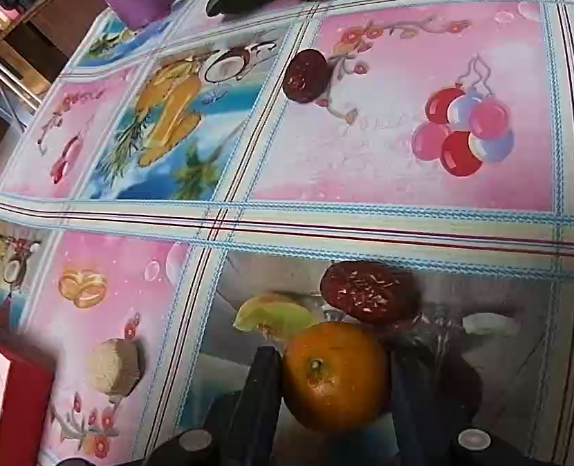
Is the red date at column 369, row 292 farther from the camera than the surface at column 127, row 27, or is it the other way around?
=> surface at column 127, row 27
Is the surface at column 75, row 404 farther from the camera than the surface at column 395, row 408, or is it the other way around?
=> surface at column 75, row 404
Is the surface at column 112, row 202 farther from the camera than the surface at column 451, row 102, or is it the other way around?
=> surface at column 112, row 202
